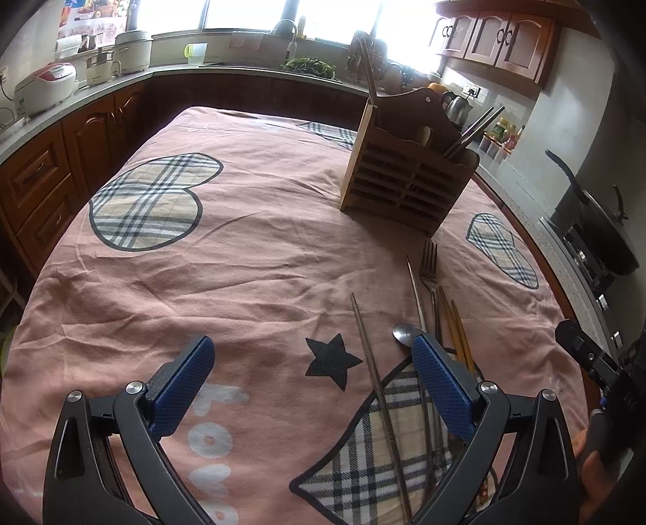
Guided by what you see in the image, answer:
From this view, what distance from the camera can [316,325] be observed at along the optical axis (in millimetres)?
190

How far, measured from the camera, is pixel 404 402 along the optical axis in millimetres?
163

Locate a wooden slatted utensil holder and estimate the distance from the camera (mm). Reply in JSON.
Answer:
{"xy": [406, 184], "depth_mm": 272}

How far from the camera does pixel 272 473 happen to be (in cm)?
11.1

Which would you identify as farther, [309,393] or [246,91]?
[246,91]

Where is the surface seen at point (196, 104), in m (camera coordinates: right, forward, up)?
(-0.621, 1.047, 0.874)

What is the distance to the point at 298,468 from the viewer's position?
11.7cm

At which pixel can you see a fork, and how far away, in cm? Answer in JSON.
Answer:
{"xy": [429, 267], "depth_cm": 27.3}

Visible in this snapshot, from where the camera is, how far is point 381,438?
0.141 metres

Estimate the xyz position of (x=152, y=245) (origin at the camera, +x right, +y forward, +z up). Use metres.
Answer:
(-0.146, 0.197, 0.018)

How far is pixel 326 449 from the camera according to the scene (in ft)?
0.427

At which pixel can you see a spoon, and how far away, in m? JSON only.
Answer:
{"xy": [406, 335], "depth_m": 0.199}

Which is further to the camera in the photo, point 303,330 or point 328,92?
point 328,92

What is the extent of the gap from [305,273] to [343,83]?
1.356 m

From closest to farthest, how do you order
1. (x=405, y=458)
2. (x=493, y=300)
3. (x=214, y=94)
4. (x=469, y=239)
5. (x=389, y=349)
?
(x=405, y=458)
(x=389, y=349)
(x=493, y=300)
(x=469, y=239)
(x=214, y=94)

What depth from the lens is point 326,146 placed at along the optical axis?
1.450 ft

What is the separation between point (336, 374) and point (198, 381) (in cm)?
10.4

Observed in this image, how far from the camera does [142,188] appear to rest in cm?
24.9

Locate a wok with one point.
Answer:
(602, 226)

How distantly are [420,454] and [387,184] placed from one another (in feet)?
0.914

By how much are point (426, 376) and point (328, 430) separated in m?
0.083
